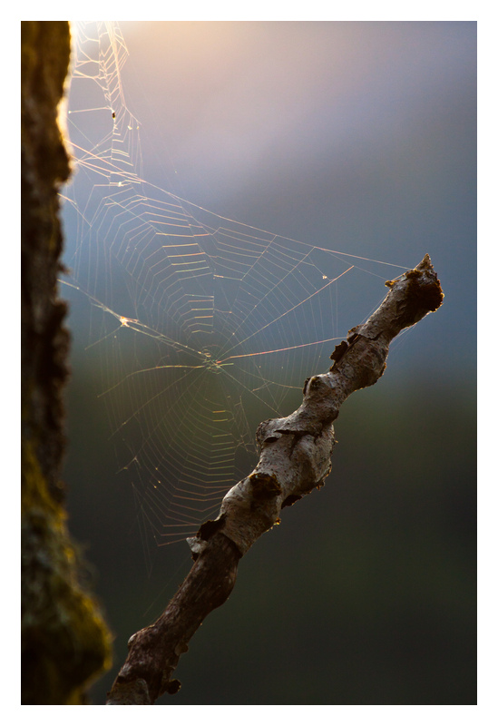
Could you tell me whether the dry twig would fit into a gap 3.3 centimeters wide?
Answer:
Yes.
